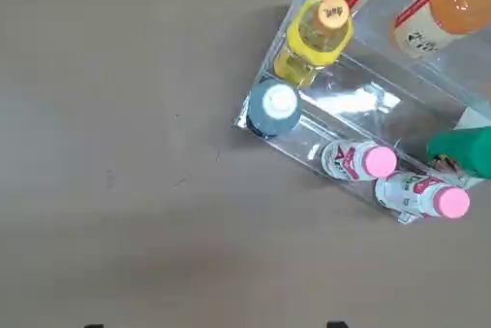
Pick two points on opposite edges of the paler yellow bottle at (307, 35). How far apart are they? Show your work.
True span ~ 6.0 cm
Edge pixels: (290, 23), (338, 56)
Span in pixels = sqrt((338 - 290)**2 + (56 - 23)**2) = 58 px
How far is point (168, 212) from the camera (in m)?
0.67
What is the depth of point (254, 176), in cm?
66.1
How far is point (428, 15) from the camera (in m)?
0.35
